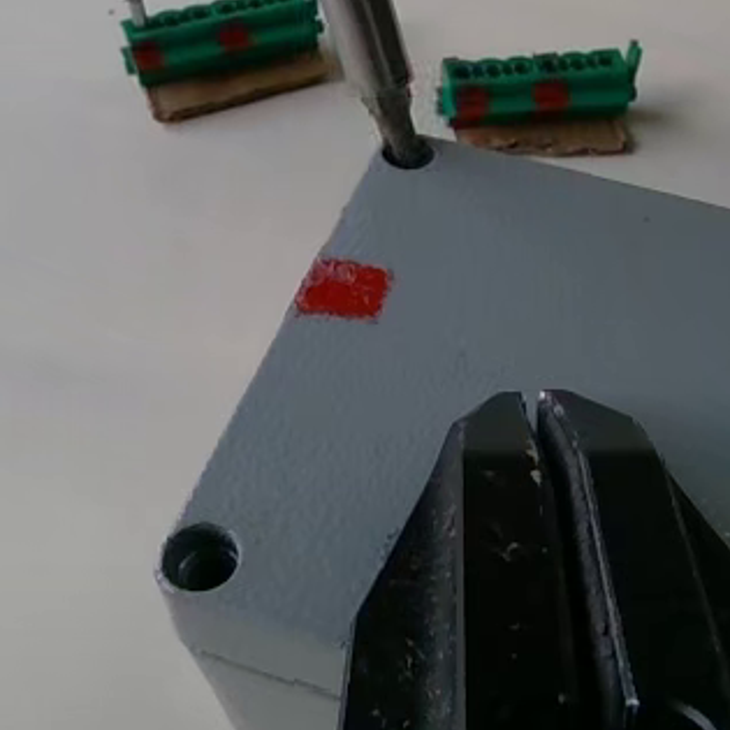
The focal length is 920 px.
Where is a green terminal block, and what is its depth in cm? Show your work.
Position in the image: (559, 84)
Endpoints: (439, 95), (633, 78)
Span in pixels = √((633 - 439)² + (95 - 78)²) = 195 px
True span ≈ 4.6 cm
Distance from the camera = focal length × true span / span in pixels = 920 × 4.6 / 195 = 21.7 cm
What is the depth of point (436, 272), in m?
0.122
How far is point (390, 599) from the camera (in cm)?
6.8
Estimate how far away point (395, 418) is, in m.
0.108
